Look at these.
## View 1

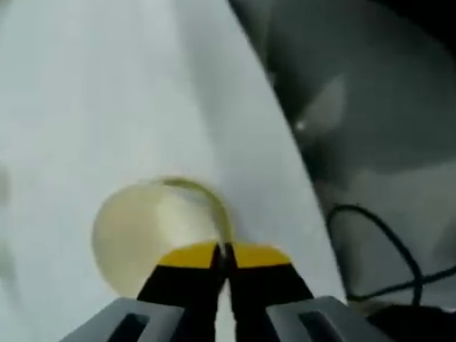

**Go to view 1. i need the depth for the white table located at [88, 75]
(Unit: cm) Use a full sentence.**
The range from the camera to the white table located at [88, 75] is 25.6 cm.

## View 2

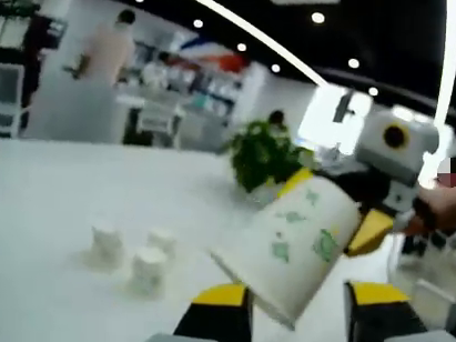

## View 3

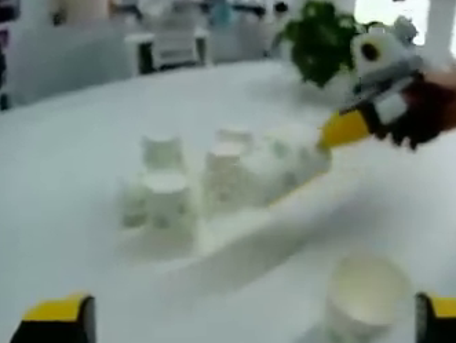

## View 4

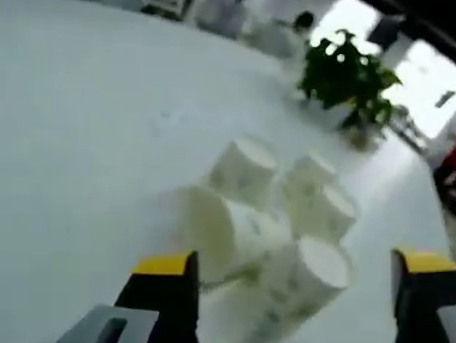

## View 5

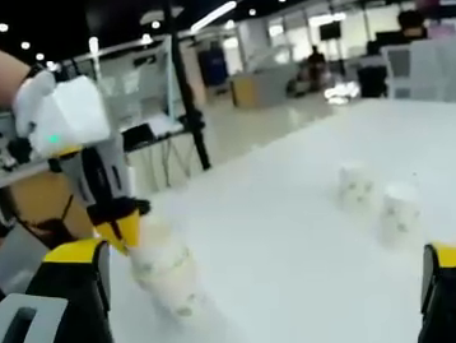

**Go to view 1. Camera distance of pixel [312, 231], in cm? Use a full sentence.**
The distance from the camera to pixel [312, 231] comes out to 23.8 cm.

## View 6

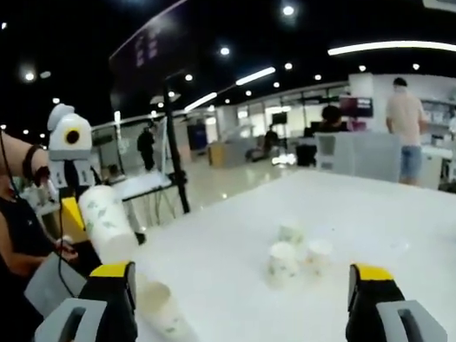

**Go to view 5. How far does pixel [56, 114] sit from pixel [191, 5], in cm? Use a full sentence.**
Going straight from pixel [191, 5] to pixel [56, 114] covers 577.6 cm.

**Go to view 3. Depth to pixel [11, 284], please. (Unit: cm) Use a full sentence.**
In camera coordinates, pixel [11, 284] has a depth of 25.9 cm.

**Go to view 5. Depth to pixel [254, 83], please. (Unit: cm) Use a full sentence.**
In camera coordinates, pixel [254, 83] has a depth of 502.9 cm.

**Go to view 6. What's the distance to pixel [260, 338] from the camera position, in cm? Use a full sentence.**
The estimated depth of pixel [260, 338] from the camera is 19.4 cm.

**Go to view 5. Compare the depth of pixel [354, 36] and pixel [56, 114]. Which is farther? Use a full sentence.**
Comparing how far pixel [354, 36] and pixel [56, 114] are from the camera, the farther is pixel [354, 36].

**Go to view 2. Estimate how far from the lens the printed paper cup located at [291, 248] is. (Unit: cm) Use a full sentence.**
Along the camera's viewing axis, the printed paper cup located at [291, 248] is 11.8 cm out.

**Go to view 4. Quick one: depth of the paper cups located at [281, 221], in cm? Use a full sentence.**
The depth of the paper cups located at [281, 221] is 22.4 cm.

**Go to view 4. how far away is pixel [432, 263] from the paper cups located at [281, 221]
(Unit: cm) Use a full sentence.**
The paper cups located at [281, 221] and pixel [432, 263] sit about 15.4 cm from each other.

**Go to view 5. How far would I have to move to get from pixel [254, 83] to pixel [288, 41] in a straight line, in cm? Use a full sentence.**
Measured in 3D, the distance from pixel [254, 83] to pixel [288, 41] is 132.9 cm.

